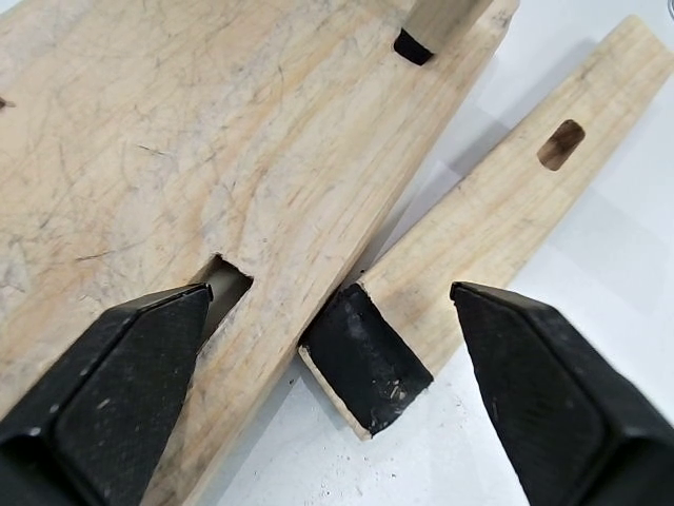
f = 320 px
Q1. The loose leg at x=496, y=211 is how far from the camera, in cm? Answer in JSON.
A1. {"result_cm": 12}

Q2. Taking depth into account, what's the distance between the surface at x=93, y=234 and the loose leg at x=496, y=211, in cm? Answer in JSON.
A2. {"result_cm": 13}

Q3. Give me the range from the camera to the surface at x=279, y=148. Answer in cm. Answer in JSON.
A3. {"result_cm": 11}

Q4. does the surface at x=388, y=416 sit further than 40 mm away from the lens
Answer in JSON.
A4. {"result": true}

